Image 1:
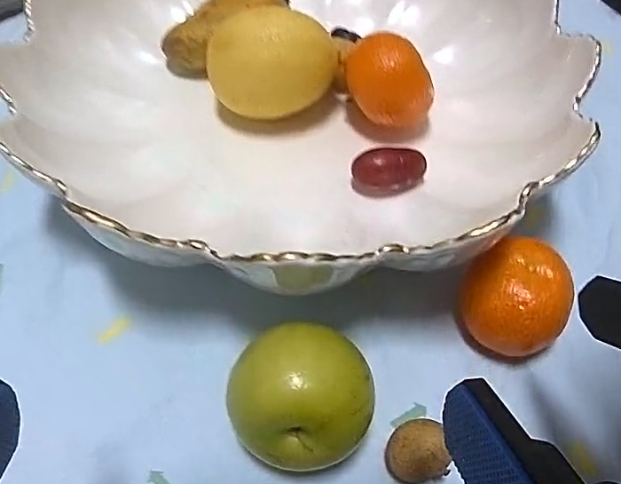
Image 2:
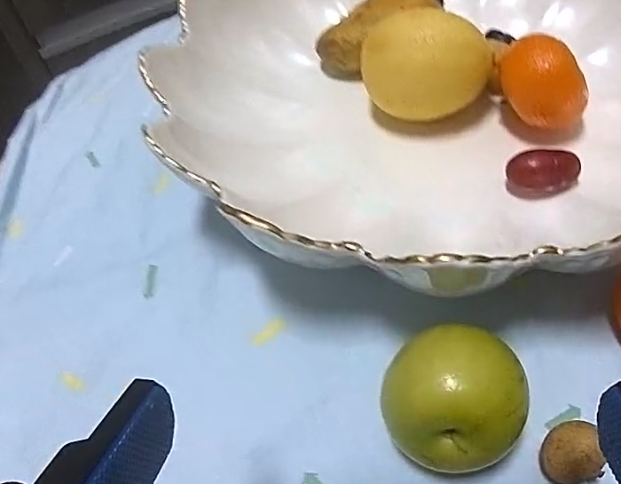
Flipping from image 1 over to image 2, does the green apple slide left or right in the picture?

right

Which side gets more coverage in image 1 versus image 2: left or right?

right

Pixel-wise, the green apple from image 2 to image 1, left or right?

left

